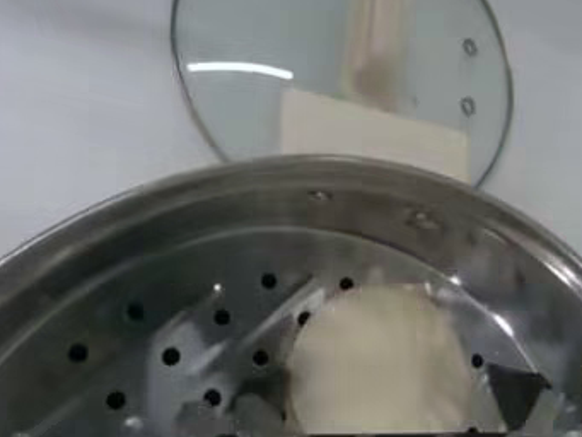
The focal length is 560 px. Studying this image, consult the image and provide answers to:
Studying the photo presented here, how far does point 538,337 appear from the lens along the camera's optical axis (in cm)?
24.2

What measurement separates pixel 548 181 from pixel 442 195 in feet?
1.069

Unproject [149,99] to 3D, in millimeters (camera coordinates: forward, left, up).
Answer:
(410, 96, 81)

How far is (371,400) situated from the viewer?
230mm

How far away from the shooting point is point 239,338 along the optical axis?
23.5 centimetres

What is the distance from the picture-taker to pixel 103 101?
1.320ft

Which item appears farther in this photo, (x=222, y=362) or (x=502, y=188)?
(x=502, y=188)

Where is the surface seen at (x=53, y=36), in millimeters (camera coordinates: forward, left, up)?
(407, 156, 121)

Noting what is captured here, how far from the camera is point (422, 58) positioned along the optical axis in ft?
1.542

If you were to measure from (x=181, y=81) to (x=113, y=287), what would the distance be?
0.228 metres

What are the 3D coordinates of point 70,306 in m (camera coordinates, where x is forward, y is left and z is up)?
(0.222, 0.082, -0.034)

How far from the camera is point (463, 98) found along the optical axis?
0.470 metres

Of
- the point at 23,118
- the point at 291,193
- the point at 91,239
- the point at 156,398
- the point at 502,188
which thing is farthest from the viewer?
the point at 502,188

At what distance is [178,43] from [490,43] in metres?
0.267

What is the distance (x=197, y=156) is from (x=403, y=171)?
239 mm

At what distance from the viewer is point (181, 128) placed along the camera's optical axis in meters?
0.409

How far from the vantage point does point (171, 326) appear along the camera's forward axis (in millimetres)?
230

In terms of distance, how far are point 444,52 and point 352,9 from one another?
0.282 ft

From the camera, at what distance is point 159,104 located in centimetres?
41.0

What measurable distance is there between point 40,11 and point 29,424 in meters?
0.301

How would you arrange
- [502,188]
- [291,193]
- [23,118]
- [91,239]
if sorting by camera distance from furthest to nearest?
[502,188], [23,118], [291,193], [91,239]

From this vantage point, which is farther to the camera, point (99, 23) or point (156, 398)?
point (99, 23)

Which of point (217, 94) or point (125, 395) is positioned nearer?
point (125, 395)
